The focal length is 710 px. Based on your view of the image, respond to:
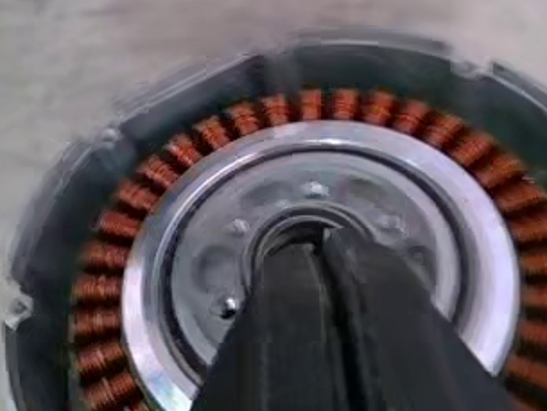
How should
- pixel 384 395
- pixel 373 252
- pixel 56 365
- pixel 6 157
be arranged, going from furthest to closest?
pixel 6 157 → pixel 56 365 → pixel 373 252 → pixel 384 395

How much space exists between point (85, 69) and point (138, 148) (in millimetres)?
65

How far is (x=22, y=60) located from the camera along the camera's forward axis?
0.188 m

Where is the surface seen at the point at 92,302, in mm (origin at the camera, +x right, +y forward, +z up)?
(-29, 112, -15)

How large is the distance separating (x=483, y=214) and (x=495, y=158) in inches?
0.51

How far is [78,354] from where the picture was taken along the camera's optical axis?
0.109 m

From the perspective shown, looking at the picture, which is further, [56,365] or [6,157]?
[6,157]

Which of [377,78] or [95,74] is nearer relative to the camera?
[377,78]

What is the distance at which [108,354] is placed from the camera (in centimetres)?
10.7

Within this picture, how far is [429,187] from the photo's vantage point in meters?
0.113

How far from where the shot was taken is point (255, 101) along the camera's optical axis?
130mm

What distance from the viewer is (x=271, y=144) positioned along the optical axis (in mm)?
120

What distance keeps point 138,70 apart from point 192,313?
9.0 centimetres

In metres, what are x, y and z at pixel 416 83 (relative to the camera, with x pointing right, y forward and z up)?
(0.026, 0.128, 0.022)

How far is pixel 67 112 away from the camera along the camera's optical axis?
174 millimetres

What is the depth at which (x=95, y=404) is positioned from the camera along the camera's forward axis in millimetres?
104

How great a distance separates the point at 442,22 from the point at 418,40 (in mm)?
49

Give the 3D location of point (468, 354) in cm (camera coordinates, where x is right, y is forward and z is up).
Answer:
(1.8, 6.6, -1.4)

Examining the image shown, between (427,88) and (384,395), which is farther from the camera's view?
(427,88)

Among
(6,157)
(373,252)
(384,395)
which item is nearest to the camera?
(384,395)

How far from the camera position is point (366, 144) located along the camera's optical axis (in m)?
0.118
